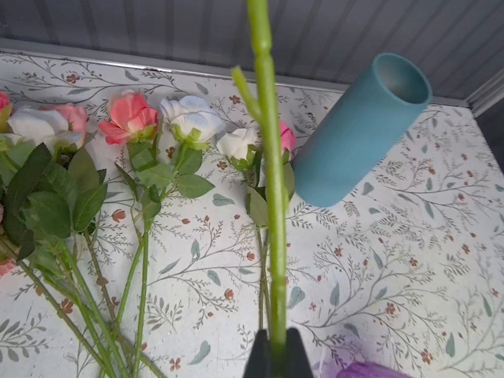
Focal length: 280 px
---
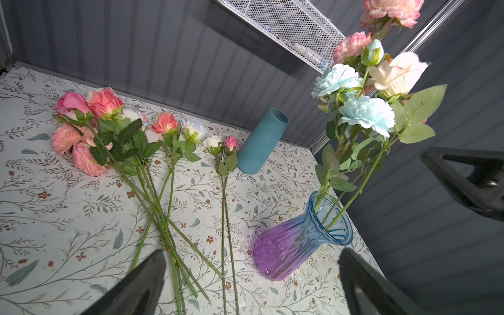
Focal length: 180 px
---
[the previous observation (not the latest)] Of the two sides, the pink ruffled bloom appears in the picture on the left.
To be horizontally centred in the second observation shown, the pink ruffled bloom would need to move left.
